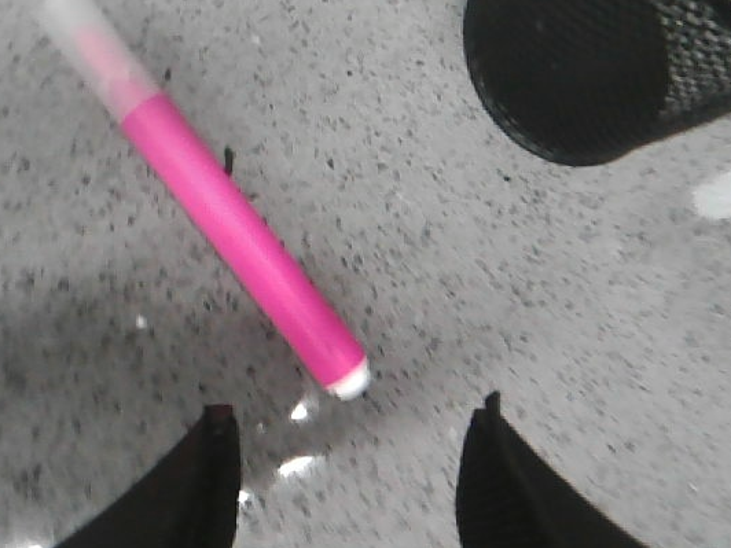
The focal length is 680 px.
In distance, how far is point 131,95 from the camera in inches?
7.16

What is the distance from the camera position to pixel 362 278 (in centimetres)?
21.2

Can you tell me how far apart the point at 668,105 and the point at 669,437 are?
122mm

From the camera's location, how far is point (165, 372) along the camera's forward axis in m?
0.190

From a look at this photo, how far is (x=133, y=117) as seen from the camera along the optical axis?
0.598 ft

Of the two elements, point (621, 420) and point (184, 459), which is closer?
point (184, 459)

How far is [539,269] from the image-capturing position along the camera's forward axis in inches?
9.13

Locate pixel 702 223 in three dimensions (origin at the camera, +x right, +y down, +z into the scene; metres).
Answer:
(0.125, -0.019, 0.255)

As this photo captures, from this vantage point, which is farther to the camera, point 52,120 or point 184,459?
point 52,120

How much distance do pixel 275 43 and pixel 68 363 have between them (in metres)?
0.111

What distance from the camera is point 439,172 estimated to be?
8.75 inches

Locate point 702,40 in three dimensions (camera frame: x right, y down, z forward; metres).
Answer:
(0.078, -0.054, 0.158)

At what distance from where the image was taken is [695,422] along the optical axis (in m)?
0.247

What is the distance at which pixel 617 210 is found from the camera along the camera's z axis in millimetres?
243

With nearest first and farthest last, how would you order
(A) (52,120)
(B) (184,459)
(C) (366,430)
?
(B) (184,459) → (A) (52,120) → (C) (366,430)

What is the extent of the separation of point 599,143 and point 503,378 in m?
0.083

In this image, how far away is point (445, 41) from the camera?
0.744 ft

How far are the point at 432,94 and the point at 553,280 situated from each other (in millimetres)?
75

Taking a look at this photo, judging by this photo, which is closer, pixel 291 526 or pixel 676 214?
pixel 291 526

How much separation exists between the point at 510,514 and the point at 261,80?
0.507 ft

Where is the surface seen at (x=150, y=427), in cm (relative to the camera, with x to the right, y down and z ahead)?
(-5.9, 4.2, 18.7)

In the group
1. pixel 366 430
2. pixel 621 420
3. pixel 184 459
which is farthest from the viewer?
pixel 621 420

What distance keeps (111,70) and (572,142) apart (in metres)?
0.145
